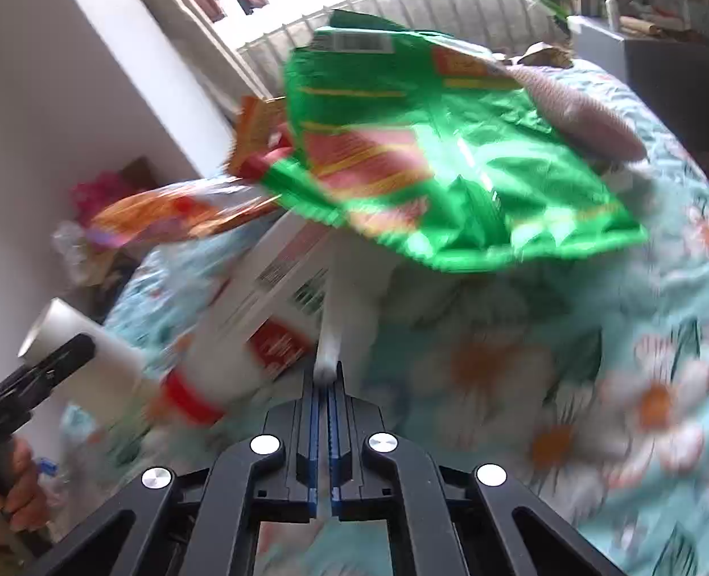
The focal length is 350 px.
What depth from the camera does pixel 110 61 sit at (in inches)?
28.31

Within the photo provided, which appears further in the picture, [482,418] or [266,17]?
[266,17]

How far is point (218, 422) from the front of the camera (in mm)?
208

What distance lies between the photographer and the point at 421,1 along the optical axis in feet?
5.21

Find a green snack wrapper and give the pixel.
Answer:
(437,153)

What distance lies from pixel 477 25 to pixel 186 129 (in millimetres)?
1864

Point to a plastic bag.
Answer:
[352, 290]

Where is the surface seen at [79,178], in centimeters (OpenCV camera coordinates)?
(-107.6, -44.6, 102.6)

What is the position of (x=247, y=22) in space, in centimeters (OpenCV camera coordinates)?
(-66.0, -178.6, 176.9)

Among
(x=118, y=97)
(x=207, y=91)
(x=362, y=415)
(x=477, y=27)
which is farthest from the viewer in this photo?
(x=477, y=27)

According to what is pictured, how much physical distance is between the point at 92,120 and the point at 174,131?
1.089ft

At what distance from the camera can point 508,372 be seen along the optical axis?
16.3 centimetres

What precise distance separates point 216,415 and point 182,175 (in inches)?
44.37

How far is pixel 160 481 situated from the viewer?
58 mm

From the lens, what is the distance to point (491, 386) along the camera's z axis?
0.16 meters

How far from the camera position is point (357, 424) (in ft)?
0.28

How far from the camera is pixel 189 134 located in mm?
1039

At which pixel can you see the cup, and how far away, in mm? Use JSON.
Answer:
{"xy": [107, 379], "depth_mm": 194}

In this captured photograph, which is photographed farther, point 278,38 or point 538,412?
point 278,38

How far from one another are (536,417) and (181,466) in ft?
0.71
